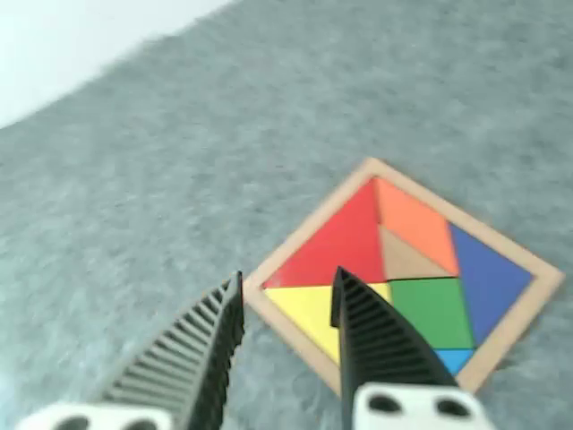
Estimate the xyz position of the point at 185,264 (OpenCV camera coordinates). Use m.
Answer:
(-0.051, 0.031, 0.228)

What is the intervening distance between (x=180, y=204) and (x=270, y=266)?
6.6 cm

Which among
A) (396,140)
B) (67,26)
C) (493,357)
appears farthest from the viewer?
(67,26)

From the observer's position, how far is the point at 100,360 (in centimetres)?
21.9

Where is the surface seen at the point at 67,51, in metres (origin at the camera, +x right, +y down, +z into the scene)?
(-0.171, -0.129, 0.334)

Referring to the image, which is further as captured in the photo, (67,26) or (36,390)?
(67,26)

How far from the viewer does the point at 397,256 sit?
206 millimetres

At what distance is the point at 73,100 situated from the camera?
0.915ft

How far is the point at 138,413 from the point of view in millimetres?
70

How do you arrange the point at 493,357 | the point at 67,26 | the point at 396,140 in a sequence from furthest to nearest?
the point at 67,26 > the point at 396,140 > the point at 493,357

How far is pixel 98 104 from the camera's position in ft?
0.884

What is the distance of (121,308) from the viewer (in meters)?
0.226

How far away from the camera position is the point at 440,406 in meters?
0.073

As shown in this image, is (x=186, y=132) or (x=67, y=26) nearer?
(x=186, y=132)

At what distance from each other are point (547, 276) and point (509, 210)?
36mm

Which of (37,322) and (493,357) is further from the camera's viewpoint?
(37,322)

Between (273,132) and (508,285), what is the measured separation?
0.485 feet

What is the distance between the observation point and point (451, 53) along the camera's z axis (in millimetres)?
242

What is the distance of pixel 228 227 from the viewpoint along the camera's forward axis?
9.06 inches

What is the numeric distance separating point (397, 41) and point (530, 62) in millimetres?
76

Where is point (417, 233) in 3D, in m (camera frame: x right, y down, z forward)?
(0.072, 0.012, 0.208)

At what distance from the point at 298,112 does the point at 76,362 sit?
0.614ft

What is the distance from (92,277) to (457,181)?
0.208 meters
